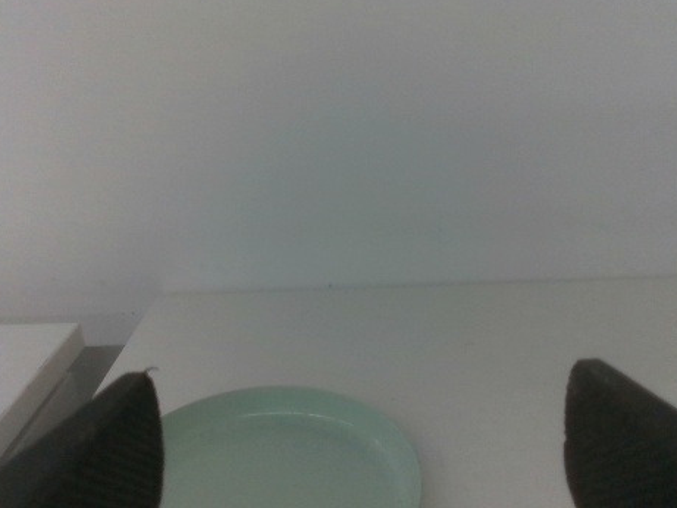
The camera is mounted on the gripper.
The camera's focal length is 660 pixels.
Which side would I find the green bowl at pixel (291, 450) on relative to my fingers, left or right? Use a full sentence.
The side of the gripper that the green bowl at pixel (291, 450) is on is the left.
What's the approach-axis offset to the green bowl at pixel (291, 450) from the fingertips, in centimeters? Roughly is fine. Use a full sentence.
The along-axis distance from the fingertips to the green bowl at pixel (291, 450) works out to 25 centimeters.
